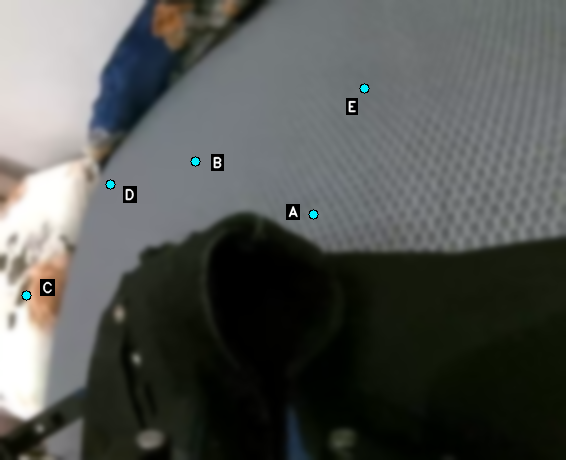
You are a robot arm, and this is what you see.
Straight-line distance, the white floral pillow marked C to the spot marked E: 74.2 cm.
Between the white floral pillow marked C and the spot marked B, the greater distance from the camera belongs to the white floral pillow marked C.
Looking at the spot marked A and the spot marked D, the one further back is the spot marked D.
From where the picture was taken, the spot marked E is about 17.5 cm away.
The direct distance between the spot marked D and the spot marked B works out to 34.5 cm.
